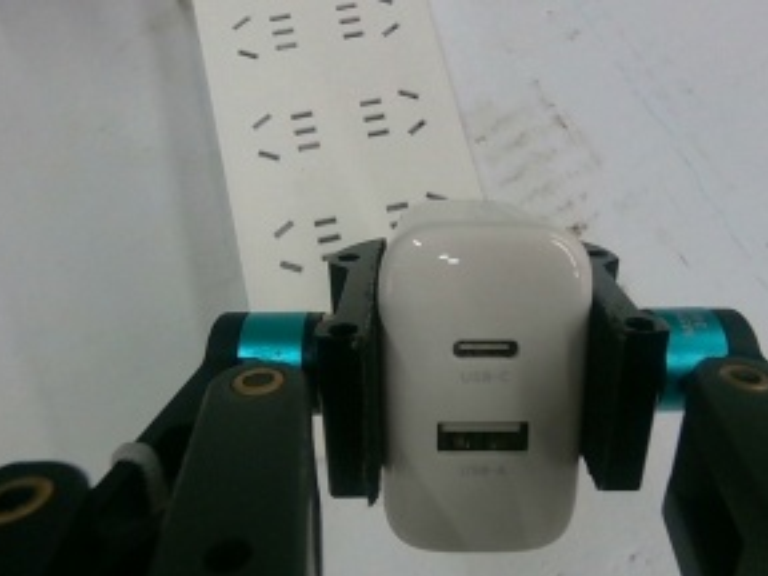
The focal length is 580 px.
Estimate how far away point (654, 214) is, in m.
0.239
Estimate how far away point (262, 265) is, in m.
0.193
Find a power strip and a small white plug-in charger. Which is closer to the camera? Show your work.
Power strip: at (340, 137), depth ≈ 20.6 cm
Small white plug-in charger: at (486, 273), depth ≈ 9.1 cm
Depths: 9.1 < 20.6
Closer to the camera: small white plug-in charger
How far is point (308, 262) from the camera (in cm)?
19.4
